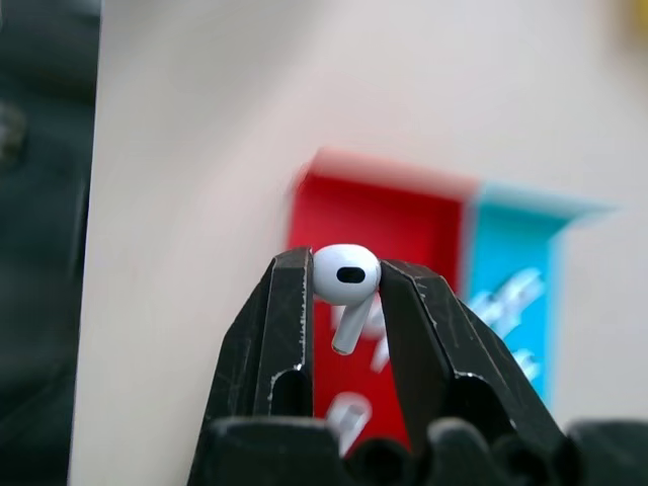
1. farther from camera: the spot at (x=176, y=249) or the spot at (x=536, y=208)?
The spot at (x=536, y=208).
2. The spot at (x=365, y=298) to the spot at (x=176, y=249), how far (millimetres)? Say it as you would aloud.
Ninety-nine millimetres.
3. distance camera the spot at (x=365, y=298)
[millimetres] Say it as you would aloud.
One hundred three millimetres.
4. Give the depth of the spot at (x=472, y=228) relative to the camera. [millimetres] Say it as you would aloud.
One hundred ninety-three millimetres.
5. What is the distance between the camera and the spot at (x=297, y=215) (millimetres)? Say it as you would aloud.
One hundred seventy-nine millimetres.
